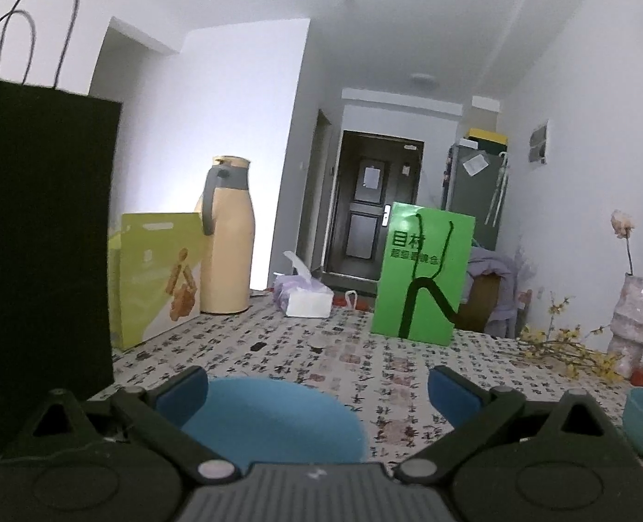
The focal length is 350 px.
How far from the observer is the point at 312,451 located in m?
0.267

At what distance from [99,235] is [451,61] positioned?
149.54 inches

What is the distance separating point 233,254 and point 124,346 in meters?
0.296

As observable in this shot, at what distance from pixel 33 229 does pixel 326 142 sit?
4508 mm

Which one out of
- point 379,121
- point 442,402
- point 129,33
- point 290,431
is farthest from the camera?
point 379,121

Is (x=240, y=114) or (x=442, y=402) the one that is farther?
(x=240, y=114)

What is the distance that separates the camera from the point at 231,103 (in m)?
2.958

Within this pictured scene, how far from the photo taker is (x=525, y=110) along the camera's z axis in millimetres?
2517

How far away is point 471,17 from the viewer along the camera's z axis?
210.9 centimetres

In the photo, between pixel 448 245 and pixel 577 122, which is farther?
pixel 577 122

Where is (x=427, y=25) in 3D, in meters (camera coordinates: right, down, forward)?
(0.932, -2.113, 2.457)

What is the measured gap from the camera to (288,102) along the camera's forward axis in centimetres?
286.1

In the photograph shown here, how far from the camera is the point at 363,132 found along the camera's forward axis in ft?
16.250

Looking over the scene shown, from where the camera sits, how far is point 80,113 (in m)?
0.257

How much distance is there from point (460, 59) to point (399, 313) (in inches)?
132.76

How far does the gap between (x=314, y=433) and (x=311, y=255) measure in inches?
171.20

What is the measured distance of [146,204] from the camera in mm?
3279

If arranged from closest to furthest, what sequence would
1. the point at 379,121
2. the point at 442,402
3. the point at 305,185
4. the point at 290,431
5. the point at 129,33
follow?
the point at 442,402 < the point at 290,431 < the point at 129,33 < the point at 305,185 < the point at 379,121

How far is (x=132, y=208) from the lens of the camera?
332.7cm

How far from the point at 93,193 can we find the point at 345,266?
4.917m

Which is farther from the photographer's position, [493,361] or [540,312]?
[540,312]

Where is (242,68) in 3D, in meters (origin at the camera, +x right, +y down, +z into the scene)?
(-0.748, -1.859, 2.899)

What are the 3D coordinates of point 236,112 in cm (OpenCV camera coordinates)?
(-78.7, -139.6, 296.2)
